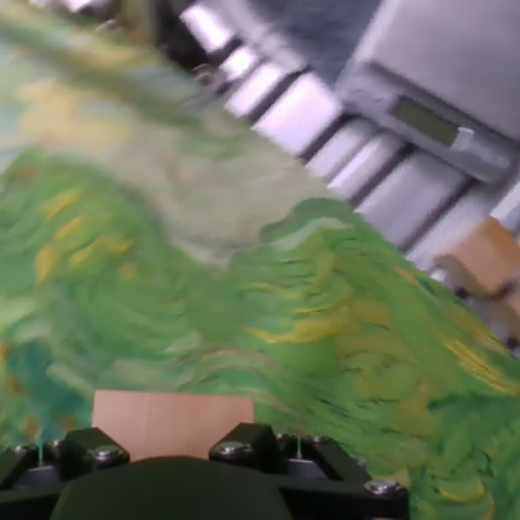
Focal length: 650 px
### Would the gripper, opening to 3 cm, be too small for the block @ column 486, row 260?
yes

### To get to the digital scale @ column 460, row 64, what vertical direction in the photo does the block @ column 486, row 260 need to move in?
up

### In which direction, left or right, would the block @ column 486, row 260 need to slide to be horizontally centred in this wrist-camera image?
left

